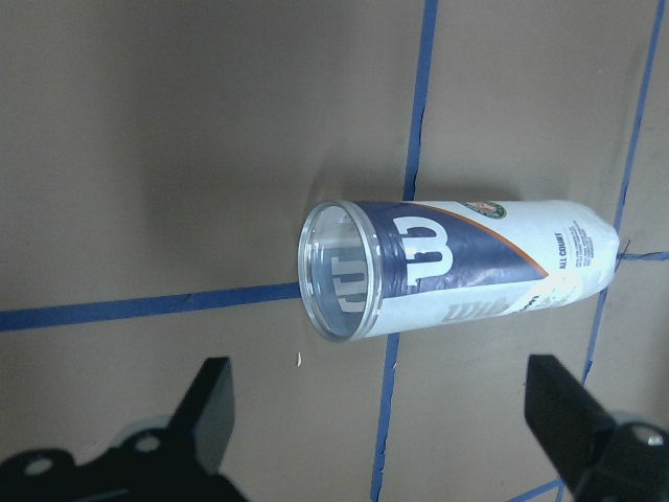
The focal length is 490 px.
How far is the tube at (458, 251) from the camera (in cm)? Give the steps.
Real span ≈ 6.5 cm
Opposite edges: (458, 202), (458, 319)
Span in pixels = 319 − 202 = 117 px
Depth = focal length × real span ÷ span in pixels = 490 × 6.5 ÷ 117 = 27.2 cm
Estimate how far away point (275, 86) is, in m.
0.255
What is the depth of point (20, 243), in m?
0.214
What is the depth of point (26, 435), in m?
0.235
